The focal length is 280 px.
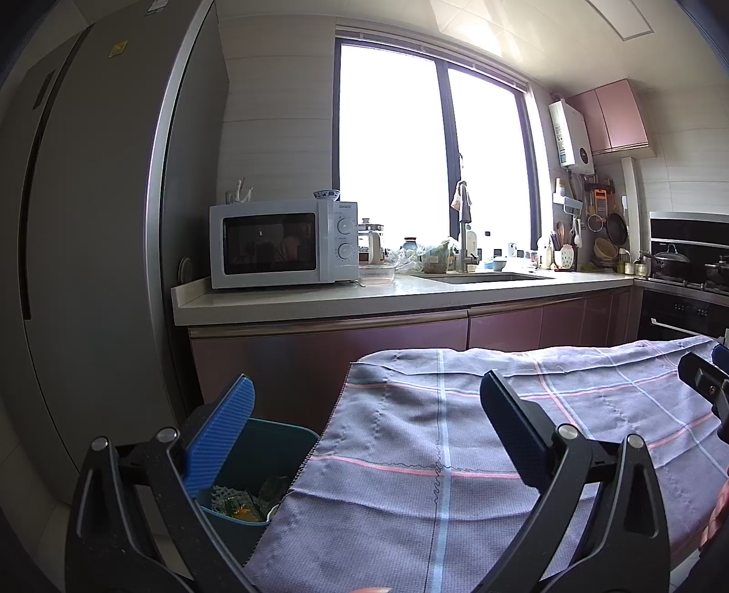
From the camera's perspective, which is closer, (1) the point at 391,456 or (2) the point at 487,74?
(1) the point at 391,456

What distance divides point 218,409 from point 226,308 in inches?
21.49

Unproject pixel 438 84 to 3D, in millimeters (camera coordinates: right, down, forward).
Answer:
(440, -1291, 1331)

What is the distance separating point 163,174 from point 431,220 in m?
1.263

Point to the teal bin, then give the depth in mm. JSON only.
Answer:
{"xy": [274, 438], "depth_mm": 358}

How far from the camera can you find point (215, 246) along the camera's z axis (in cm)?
71.6

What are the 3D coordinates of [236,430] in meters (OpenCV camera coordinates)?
(-0.049, 0.051, 0.088)

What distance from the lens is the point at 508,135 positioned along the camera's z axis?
1.541 meters

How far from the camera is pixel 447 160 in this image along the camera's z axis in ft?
4.633

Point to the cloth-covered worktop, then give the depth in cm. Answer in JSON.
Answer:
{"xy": [456, 438], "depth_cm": 25.5}

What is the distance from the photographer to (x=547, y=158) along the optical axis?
1483 mm

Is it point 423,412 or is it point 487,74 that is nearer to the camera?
point 423,412

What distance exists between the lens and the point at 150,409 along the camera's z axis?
1.460 ft

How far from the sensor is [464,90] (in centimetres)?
139.8

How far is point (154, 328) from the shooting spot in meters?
0.448

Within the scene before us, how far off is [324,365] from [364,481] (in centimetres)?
45.6

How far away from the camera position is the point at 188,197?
655 mm

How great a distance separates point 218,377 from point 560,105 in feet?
8.173

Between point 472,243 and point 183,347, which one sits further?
point 472,243
